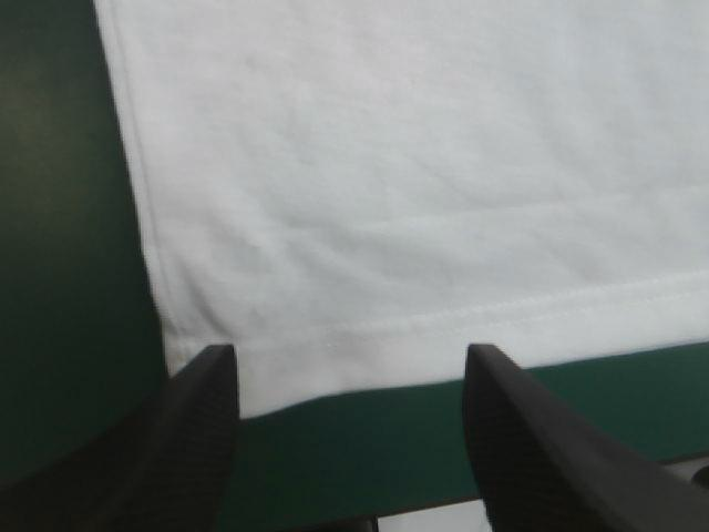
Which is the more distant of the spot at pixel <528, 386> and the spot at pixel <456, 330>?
the spot at pixel <456, 330>
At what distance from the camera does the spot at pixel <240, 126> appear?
approx. 146 millimeters
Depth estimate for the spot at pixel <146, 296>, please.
approx. 152 millimeters
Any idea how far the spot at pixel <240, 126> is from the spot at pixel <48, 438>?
approx. 105 millimeters
